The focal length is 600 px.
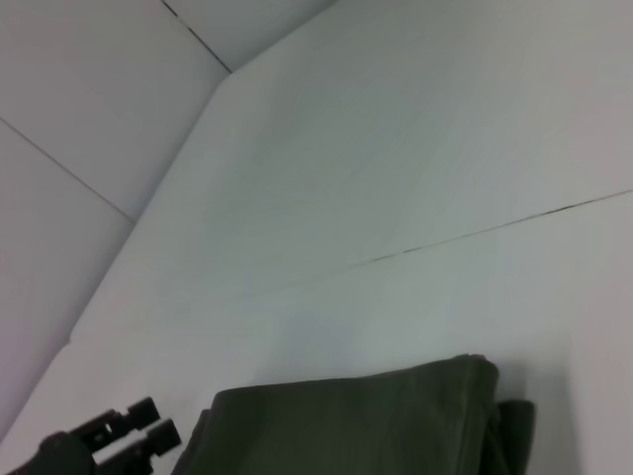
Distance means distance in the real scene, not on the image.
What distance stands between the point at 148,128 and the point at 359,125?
51.5cm

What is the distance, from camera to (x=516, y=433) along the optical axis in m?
0.291

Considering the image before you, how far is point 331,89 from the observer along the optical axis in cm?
75.1

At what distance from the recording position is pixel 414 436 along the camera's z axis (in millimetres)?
300

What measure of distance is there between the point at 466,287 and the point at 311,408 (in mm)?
123

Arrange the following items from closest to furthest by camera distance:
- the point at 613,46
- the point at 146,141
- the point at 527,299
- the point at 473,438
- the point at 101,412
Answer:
the point at 473,438 < the point at 527,299 < the point at 613,46 < the point at 101,412 < the point at 146,141

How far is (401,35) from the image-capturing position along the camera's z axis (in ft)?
2.331

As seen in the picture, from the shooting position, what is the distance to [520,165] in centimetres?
42.0

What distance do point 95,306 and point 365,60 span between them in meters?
0.498

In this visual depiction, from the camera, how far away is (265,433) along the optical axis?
1.221 ft

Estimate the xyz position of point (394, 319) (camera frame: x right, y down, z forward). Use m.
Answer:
(0.049, 0.054, 0.407)

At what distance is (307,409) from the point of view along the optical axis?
0.365 metres

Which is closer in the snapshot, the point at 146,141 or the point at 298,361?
the point at 298,361

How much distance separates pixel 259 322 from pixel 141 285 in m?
0.310

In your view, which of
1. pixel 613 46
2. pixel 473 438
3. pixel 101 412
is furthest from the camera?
pixel 101 412

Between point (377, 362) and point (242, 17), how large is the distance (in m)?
0.815

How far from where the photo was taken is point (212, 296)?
24.31 inches

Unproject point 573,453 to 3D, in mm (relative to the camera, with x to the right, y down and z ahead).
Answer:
(113, 96, 272)

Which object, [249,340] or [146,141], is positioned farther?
[146,141]

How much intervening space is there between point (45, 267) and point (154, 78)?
0.381 metres

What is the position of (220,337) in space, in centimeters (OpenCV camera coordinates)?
(-9.4, 9.1, 55.3)

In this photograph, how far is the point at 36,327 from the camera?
837 mm

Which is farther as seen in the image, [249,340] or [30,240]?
[30,240]
